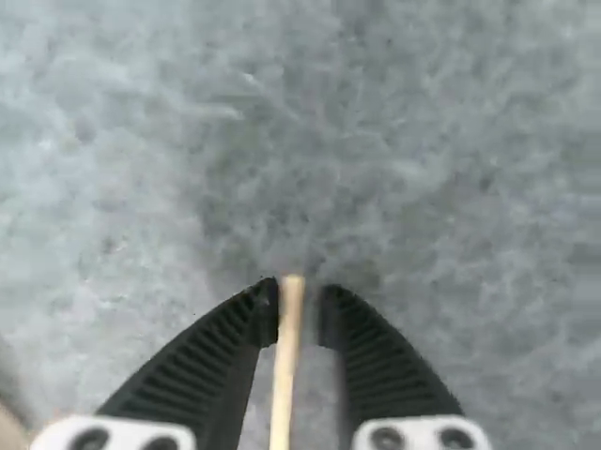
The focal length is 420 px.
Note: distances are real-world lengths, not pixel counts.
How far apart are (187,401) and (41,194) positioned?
0.085 m

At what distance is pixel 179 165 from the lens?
0.396ft

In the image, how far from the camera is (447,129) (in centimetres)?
10.9

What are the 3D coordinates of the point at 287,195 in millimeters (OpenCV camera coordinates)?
(-6, -8, 118)

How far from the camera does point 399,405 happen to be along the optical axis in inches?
3.27

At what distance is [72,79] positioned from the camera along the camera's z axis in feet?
0.388

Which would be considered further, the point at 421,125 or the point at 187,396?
the point at 421,125

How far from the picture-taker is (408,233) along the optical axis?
0.115 metres

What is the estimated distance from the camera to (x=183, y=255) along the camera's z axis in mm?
127

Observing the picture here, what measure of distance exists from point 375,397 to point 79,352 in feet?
0.344

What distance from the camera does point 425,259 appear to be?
11.6 cm

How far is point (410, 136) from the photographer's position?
11.0 cm

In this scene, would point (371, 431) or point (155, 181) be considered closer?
point (371, 431)

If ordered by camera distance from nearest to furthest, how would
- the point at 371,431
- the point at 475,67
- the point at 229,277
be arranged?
1. the point at 371,431
2. the point at 475,67
3. the point at 229,277

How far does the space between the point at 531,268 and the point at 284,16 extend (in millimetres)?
92

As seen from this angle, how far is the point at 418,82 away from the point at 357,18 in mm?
22

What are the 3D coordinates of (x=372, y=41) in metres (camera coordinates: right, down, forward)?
(0.016, -0.046, 0.106)

